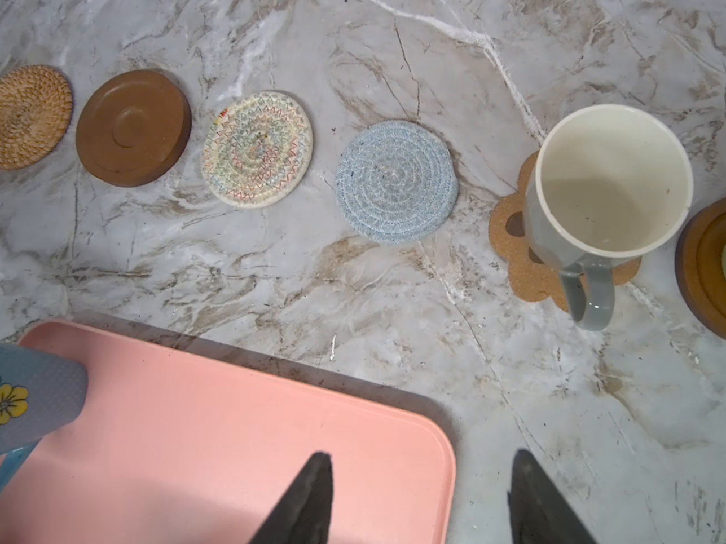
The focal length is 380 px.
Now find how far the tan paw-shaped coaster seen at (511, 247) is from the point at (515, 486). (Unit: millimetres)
229
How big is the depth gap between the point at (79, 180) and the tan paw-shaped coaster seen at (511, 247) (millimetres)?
122
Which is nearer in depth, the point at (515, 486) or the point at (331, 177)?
point at (515, 486)
